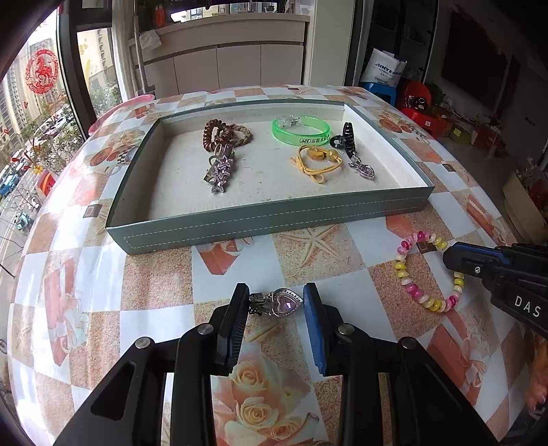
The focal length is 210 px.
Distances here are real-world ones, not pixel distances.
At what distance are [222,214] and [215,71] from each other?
1.452 m

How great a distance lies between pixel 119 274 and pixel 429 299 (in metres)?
0.248

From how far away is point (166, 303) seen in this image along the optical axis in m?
0.127

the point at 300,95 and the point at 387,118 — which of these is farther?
the point at 300,95

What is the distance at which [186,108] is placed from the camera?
337 millimetres

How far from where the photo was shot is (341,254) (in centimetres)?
15.5

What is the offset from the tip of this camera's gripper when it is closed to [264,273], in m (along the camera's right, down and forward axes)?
(-0.008, -0.008, 0.014)

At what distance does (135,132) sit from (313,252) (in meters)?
0.355

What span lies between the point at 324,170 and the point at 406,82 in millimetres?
2014

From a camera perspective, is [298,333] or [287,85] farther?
[287,85]

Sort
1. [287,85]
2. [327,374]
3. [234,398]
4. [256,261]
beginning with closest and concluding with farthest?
[327,374] < [234,398] < [256,261] < [287,85]

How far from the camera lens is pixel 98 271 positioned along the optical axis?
0.133m

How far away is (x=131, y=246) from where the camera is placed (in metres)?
0.136

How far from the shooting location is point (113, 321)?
112mm

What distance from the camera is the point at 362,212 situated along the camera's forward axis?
0.167 m

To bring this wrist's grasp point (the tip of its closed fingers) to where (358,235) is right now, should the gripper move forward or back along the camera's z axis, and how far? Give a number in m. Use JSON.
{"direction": "forward", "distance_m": 0.036}

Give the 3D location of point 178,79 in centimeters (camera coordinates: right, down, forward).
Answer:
(-65.0, -103.4, 101.5)

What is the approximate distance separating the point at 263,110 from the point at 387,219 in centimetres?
22.3

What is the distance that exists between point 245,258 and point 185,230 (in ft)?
0.156

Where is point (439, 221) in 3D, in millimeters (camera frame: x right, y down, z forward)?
(179, -15, 181)

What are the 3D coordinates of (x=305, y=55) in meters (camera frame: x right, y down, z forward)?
(0.199, -1.231, 1.052)

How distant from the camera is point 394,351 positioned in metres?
0.063

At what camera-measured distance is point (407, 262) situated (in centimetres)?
15.1

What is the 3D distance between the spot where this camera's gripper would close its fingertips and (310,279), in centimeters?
2.7

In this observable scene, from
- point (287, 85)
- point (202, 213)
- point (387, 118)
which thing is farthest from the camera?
point (287, 85)

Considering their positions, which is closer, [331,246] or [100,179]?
[331,246]

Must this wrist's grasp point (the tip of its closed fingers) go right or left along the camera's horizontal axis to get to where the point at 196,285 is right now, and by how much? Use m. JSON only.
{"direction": "left", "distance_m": 0.055}
